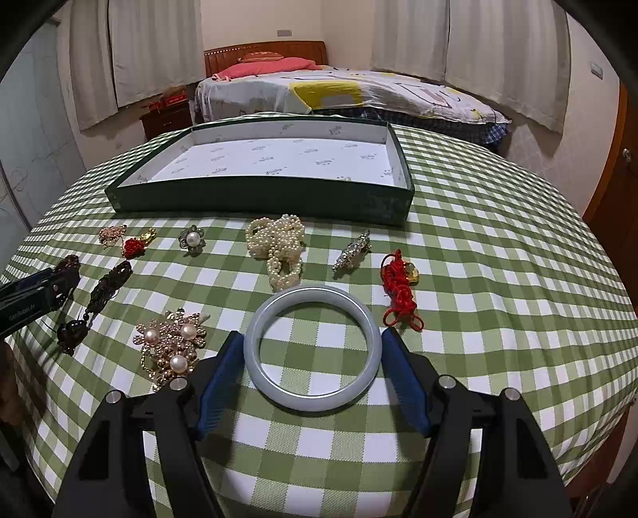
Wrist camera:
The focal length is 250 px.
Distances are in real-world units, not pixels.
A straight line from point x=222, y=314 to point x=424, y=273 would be 5.0 inches long.
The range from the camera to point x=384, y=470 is 2.9 inches.
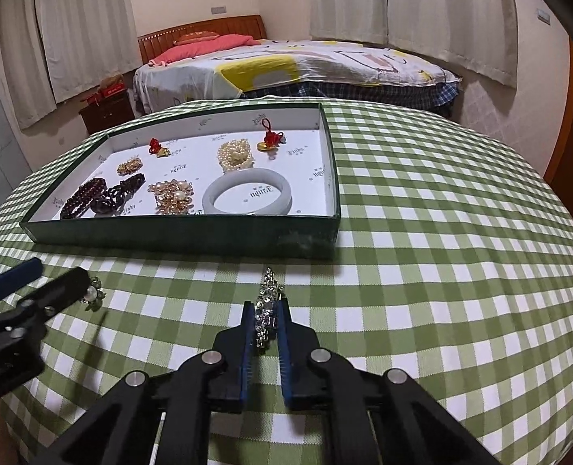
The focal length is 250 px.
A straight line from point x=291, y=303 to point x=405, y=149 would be 9.1 inches long.
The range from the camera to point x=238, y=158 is 8.7 inches.
